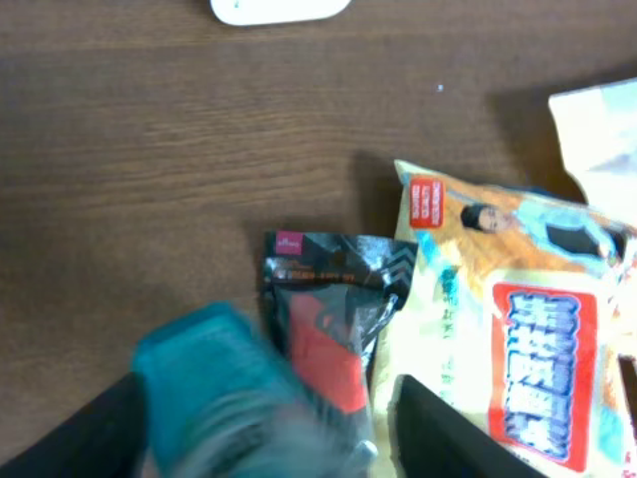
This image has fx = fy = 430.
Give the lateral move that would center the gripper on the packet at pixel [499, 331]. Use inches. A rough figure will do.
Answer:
About 4 in to the right.
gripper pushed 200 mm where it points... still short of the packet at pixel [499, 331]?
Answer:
no
